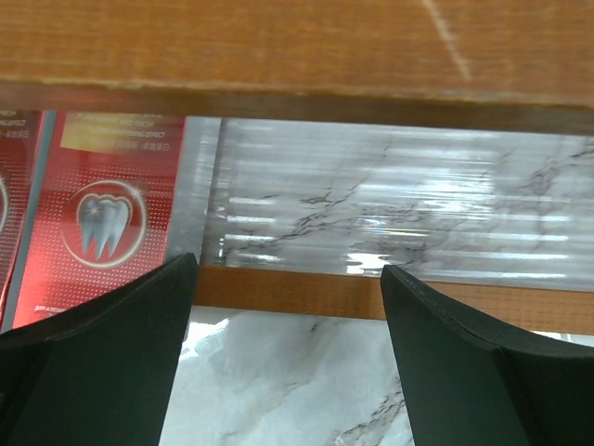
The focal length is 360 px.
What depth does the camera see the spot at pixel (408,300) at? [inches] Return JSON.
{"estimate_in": 4.5}
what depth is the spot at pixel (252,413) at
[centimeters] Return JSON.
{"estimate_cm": 19.1}
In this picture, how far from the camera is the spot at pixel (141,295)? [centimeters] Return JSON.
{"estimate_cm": 10.6}
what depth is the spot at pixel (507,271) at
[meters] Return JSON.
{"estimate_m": 0.192}
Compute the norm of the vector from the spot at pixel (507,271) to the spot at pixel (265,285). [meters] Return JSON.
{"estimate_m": 0.128}
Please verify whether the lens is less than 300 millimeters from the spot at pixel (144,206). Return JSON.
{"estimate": true}
